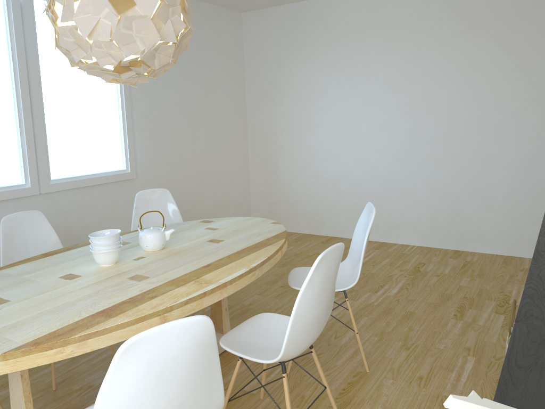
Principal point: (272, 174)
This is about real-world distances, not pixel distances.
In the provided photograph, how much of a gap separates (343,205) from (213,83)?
6.67 feet

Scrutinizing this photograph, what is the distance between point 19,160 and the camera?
3.53 metres

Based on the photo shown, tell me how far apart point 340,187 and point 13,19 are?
3.54m

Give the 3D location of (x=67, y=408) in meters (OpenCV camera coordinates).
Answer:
(-1.03, 1.17, 2.36)

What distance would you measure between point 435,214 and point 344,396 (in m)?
2.89

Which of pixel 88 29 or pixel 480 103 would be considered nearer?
pixel 88 29

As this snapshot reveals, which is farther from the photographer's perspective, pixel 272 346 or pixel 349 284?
pixel 349 284

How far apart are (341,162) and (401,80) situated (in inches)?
43.4

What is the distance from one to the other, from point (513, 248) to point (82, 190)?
157 inches

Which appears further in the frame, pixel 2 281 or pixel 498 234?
pixel 498 234

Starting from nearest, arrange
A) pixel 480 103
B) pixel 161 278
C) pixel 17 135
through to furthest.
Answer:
pixel 161 278 < pixel 17 135 < pixel 480 103

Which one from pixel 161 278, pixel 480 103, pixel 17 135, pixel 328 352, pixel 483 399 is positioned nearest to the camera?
pixel 483 399

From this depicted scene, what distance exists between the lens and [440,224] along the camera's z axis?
15.8 ft

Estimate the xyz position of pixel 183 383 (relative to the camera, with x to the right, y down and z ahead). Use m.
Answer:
(-0.24, 0.56, 1.27)

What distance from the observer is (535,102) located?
4.24 metres

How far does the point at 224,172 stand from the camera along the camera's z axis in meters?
5.60

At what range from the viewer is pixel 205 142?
5.29 m

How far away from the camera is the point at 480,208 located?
4598 mm

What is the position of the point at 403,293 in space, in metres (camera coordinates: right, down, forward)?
(1.03, 0.93, 3.68)

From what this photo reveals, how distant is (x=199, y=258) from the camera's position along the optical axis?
7.71 ft

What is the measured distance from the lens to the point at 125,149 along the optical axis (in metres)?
4.31

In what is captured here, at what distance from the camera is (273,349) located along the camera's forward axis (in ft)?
6.43

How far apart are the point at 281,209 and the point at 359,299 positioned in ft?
7.76
